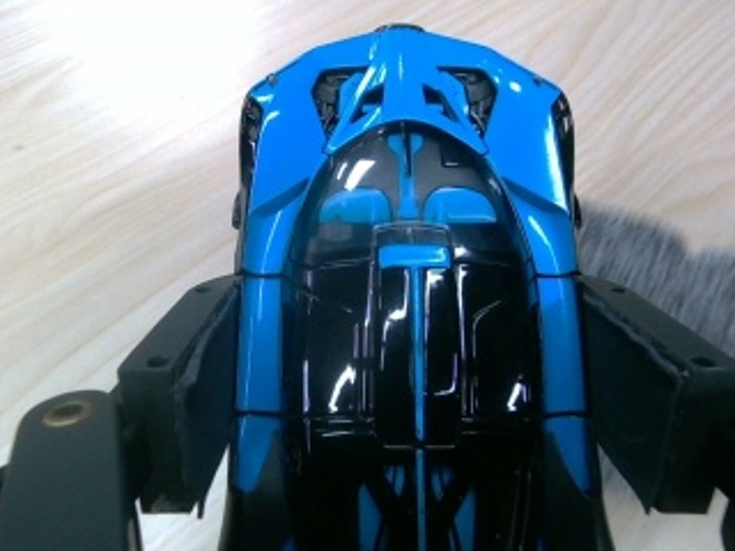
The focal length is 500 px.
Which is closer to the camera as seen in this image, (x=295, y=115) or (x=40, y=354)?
(x=295, y=115)

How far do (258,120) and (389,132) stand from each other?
24 millimetres

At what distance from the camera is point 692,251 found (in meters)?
0.239

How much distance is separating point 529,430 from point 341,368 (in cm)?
3.1

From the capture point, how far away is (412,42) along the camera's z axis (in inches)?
3.81

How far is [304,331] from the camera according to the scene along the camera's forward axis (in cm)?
8.3

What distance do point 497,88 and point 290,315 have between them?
0.184 ft

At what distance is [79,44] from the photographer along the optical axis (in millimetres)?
245

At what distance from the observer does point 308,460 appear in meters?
0.078

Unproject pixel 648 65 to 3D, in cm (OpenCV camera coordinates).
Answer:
(16.3, -12.2, 29.2)

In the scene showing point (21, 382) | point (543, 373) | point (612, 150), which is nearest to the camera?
point (543, 373)

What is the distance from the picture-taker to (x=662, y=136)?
0.269m

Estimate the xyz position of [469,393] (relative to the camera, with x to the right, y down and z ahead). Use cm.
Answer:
(1.6, 1.8, 7.8)

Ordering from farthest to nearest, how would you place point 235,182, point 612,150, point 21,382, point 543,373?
point 612,150 > point 235,182 > point 21,382 > point 543,373

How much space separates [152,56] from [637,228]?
25.3cm

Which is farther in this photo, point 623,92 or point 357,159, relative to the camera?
point 623,92

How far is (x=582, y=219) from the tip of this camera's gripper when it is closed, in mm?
159

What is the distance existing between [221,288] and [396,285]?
0.099 feet

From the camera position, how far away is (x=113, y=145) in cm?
22.3

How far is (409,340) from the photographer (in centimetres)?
7.9

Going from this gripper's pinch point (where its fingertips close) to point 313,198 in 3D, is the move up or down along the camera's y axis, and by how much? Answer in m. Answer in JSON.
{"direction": "up", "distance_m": 0.021}

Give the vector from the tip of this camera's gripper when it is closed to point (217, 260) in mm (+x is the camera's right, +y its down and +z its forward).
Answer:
(-69, -14, 92)

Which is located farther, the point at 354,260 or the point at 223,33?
the point at 223,33

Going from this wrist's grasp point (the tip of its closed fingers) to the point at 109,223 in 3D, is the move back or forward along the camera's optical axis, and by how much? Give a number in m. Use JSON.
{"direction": "forward", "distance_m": 0.093}

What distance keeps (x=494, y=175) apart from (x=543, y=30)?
0.255 m

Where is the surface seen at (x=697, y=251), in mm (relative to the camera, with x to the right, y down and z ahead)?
(156, -11, 240)

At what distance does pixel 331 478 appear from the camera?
0.078 metres
